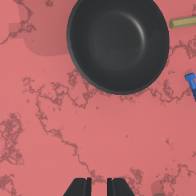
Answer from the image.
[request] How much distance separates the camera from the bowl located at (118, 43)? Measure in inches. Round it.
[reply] 9
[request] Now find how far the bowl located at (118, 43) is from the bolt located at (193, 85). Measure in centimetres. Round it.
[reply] 9
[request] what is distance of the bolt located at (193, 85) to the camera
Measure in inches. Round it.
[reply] 10
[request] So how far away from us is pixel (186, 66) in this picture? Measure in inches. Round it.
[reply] 10
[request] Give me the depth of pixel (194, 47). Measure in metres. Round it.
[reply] 0.27
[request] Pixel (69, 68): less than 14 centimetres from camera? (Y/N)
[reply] N
